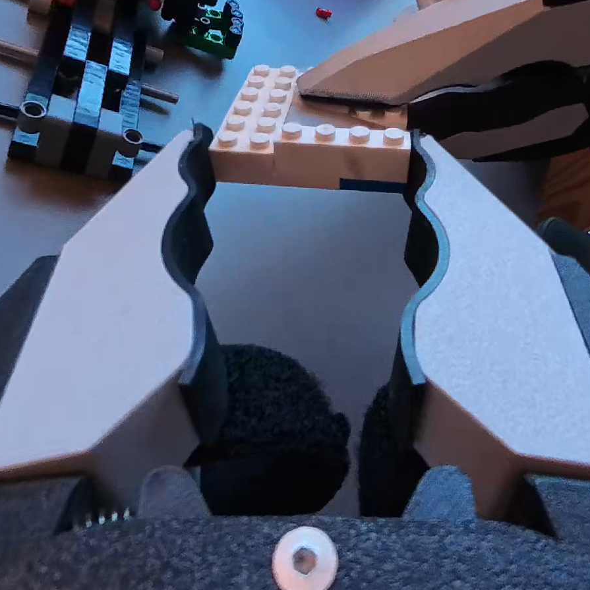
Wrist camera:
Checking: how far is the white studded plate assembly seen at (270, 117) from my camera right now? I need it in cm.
13.1 cm
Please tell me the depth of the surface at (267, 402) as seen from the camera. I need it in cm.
9.2 cm
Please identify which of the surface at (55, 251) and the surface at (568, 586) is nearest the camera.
The surface at (568, 586)
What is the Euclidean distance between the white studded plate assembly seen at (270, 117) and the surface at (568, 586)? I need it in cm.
11.1 cm
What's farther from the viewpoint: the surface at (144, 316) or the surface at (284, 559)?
The surface at (144, 316)
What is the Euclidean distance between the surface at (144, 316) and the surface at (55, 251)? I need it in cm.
10.8 cm
